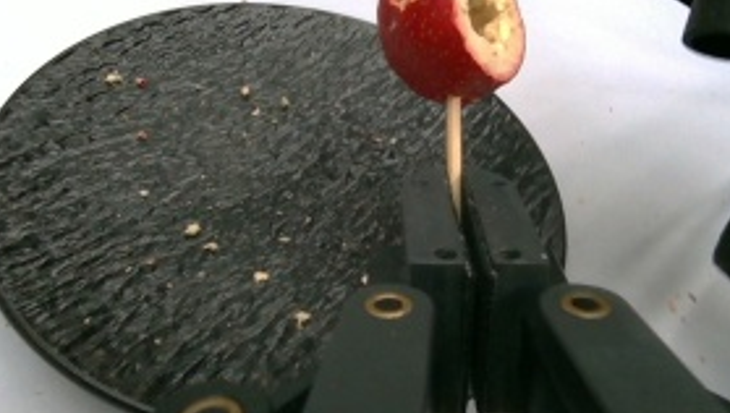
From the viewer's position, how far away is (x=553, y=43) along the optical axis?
359 mm

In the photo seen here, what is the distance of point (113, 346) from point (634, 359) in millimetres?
138

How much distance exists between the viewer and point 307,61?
0.266 metres

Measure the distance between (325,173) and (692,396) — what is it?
0.184 m

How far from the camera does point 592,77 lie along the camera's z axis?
0.341 metres

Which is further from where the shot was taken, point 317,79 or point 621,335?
point 317,79

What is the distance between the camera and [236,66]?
254 mm

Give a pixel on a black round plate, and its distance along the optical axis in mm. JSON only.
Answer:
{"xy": [166, 194], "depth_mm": 204}

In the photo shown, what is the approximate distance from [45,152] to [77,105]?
0.026 meters

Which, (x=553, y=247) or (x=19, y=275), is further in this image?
(x=553, y=247)

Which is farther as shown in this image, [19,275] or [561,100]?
[561,100]

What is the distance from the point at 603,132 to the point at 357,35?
145 millimetres

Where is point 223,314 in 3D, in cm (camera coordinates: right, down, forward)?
(-4.3, 3.3, 17.8)

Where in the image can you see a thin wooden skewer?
(451, 145)

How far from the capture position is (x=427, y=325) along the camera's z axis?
0.225ft

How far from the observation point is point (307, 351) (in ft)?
0.570

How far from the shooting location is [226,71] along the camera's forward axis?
0.824 ft

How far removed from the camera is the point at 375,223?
218mm

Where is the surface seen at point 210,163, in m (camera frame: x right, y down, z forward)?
(-0.059, -0.017, 0.219)
